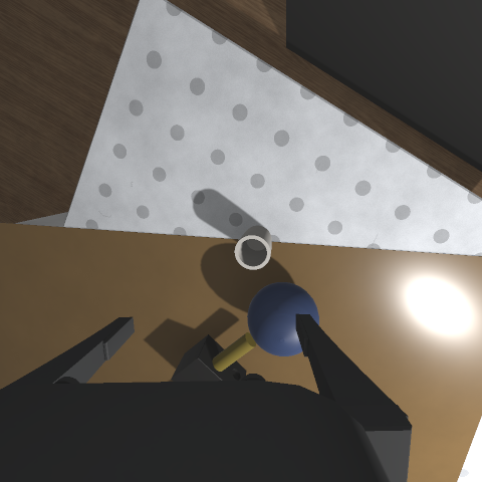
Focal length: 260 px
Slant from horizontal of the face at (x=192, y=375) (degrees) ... 0
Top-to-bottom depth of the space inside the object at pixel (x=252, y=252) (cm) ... 4.0
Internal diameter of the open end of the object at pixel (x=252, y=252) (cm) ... 2.4
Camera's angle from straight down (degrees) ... 19
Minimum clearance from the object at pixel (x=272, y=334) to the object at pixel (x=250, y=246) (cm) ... 2.4
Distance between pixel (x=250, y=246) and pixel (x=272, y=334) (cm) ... 8.7
